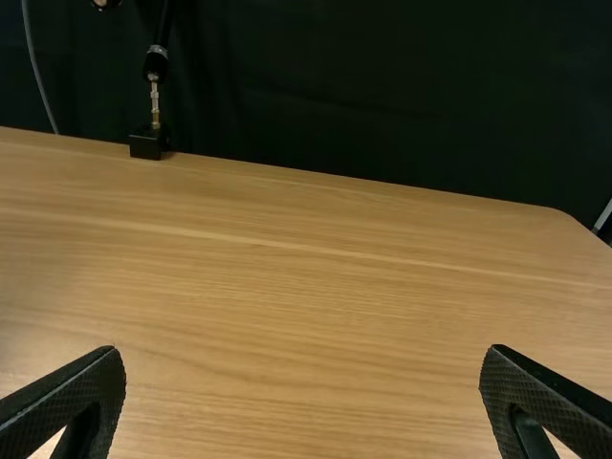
(1) From this vantage point, how far off is point <450, 235>?
Solution: About 49.5 cm
(2) Answer this for the image: point <475, 83> closer to the camera than point <314, 247>?
Solution: No
(3) How far is it from point <450, 235> over to point <468, 53>?
Solution: About 34.0 cm
(4) how far apart point <318, 344> and point <314, 247>
Solution: About 14.2 cm
(5) depth check: point <468, 53> vs point <190, 316>, which is farther
Solution: Point <468, 53>
(6) Guess how far point <121, 117> is from the lens.
Solution: About 68.3 cm
